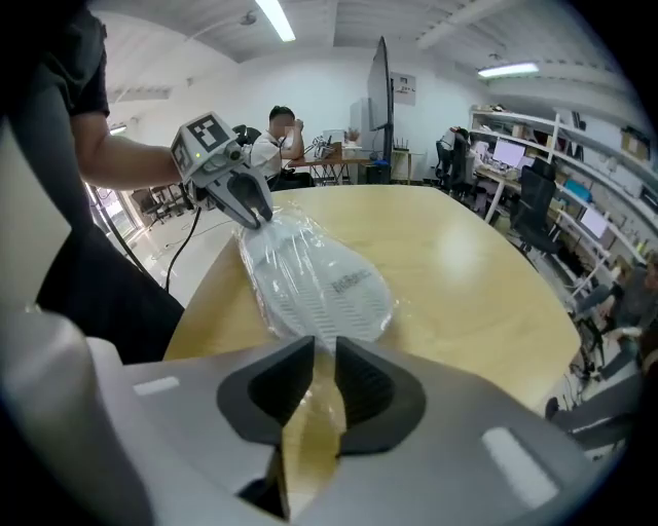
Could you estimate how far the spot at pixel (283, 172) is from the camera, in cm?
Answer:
Approx. 145.6 cm.
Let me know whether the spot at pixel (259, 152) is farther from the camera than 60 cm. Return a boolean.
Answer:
True
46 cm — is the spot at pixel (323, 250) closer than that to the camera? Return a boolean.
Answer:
True
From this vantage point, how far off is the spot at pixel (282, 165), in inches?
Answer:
Approx. 50.1 in.
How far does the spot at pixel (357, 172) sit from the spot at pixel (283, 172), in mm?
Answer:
Approx. 1608 mm.
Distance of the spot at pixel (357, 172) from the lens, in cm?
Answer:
Approx. 253.4 cm.
